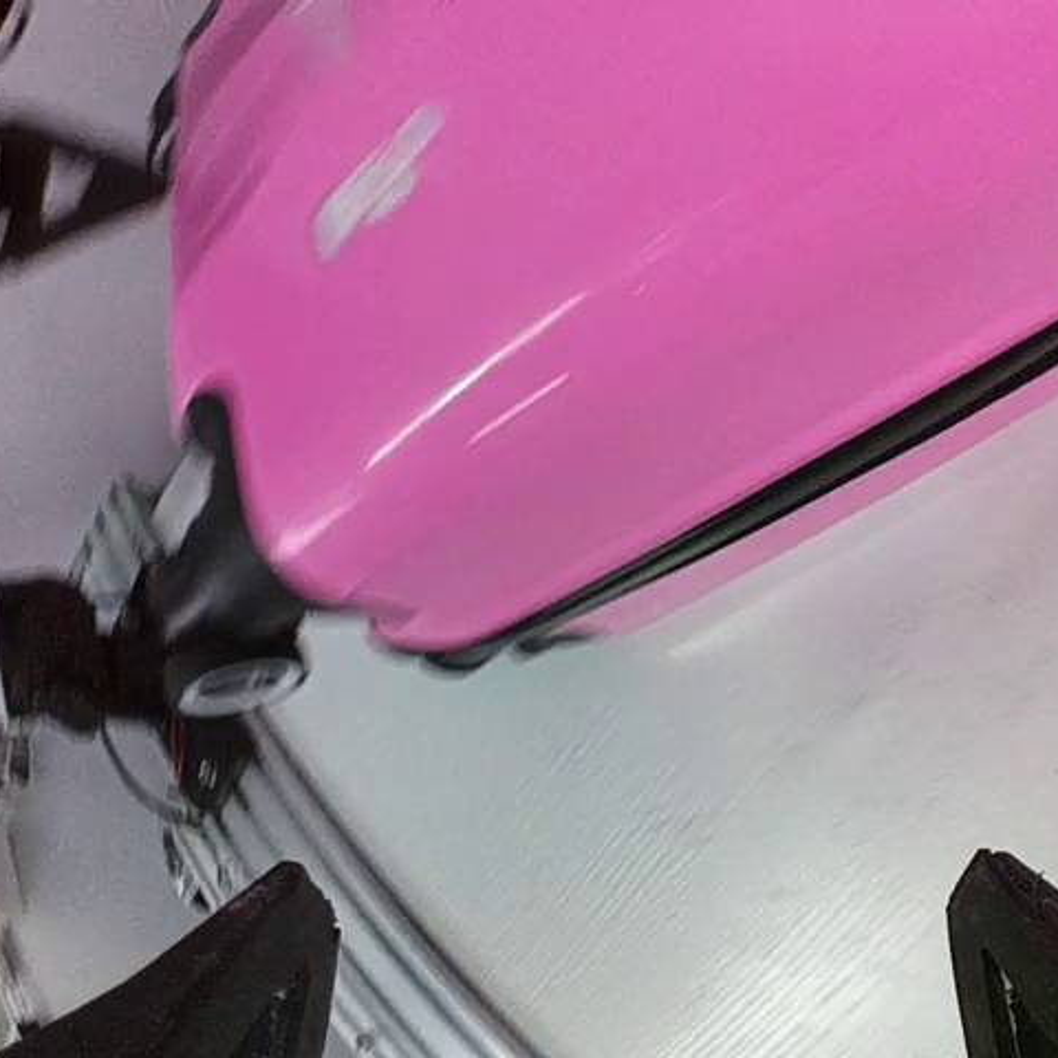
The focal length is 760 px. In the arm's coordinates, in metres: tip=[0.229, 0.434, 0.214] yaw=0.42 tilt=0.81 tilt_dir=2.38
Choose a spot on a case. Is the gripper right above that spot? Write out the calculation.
Case: pixel (724, 221)
Going straight down, the gripper lands at: (846, 791)
Error right in the picture ~ 0.012 m (measured in the arm's xy plane; from this camera angle, the point appears left of the landing spot)
Error up in the picture ~ 0.115 m
Picture right, in the arm's axes = (cos(yaw), sin(yaw)) = (cos(0.42), sin(0.42)) = (0.913, 0.408)
Picture up, in the arm's axes = (-sin(yaw), cos(yaw)) = (-0.408, 0.913)
Move = error right * picture right + error up * picture up = 0.012 * (0.913, 0.408) + 0.115 * (-0.408, 0.913) = (-0.036, 0.110) m
New position = tip + move = (0.229, 0.434) + (-0.036, 0.110) = (0.193, 0.544) m
Length of the move = sqrt((-0.036)**2 + 0.110**2) = 0.116 m
Lined up (within 0.02 m)? 0.116 >= 0.02, so no
